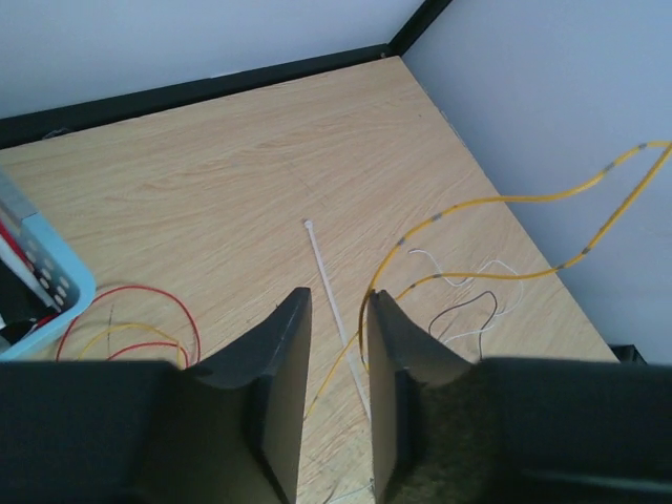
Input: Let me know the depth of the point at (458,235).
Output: 614 mm
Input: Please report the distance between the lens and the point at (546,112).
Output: 696 mm
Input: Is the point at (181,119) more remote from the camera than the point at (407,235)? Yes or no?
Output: no
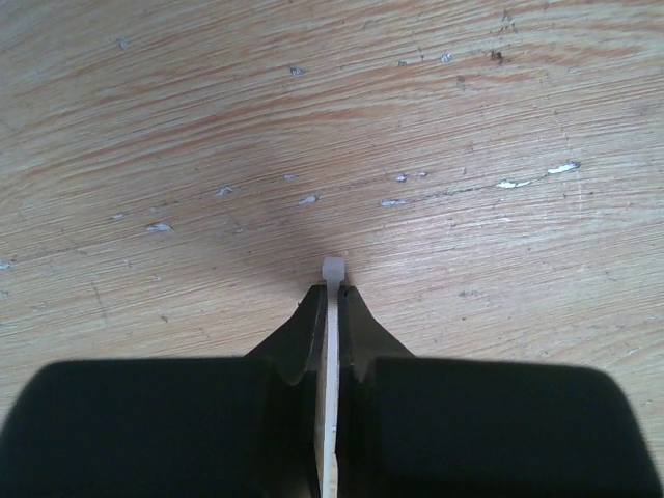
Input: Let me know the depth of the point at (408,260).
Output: 145 mm
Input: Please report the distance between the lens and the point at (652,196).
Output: 130 mm
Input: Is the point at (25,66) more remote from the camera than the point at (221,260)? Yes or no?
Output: no
